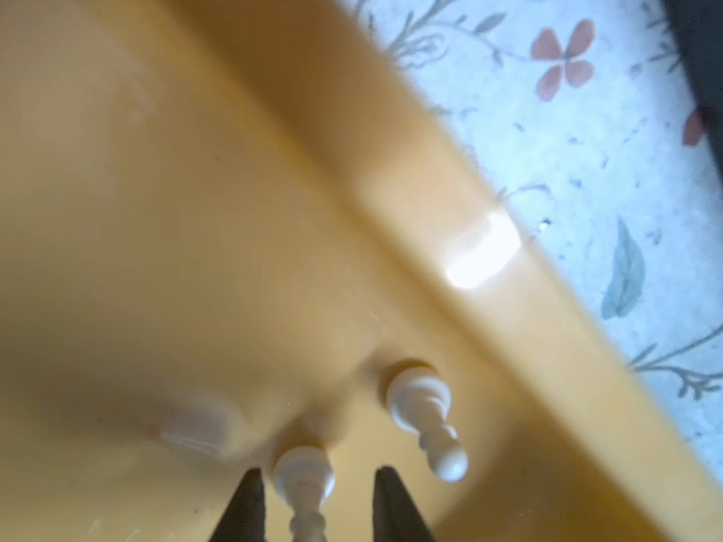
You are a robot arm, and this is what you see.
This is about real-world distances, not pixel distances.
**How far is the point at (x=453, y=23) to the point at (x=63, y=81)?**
Approx. 7.3 centimeters

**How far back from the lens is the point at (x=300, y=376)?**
Approx. 10.0 centimeters

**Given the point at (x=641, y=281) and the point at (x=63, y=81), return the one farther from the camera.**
The point at (x=641, y=281)

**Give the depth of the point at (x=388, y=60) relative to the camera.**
Approx. 8.0 centimeters

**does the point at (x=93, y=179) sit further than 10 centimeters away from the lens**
Nope

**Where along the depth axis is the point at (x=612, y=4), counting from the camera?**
Approx. 8.5 centimeters

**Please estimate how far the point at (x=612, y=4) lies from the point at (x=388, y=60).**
Approx. 4.5 centimeters

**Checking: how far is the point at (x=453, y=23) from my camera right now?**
Approx. 8.0 centimeters

